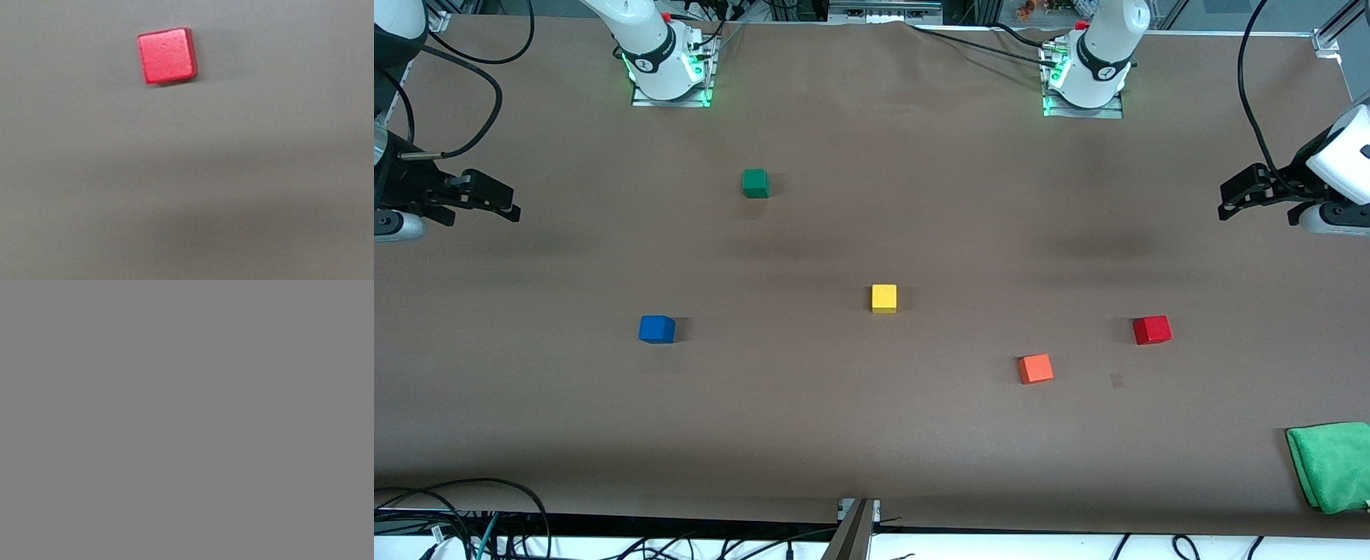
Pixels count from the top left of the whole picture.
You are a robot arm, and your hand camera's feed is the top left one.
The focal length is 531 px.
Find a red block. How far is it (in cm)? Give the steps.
Pixel: (168, 56)
Opposite edges: (141, 61), (193, 52)
Apparent size = sqrt((193 - 141)^2 + (61 - 52)^2) = 53 px
True size ≈ 5.3 cm
Depth = focal length * true size / apparent size = 531 * 5.3 / 53 = 53.1 cm
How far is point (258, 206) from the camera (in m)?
0.583
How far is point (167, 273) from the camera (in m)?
0.593
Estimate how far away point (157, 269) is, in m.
0.592
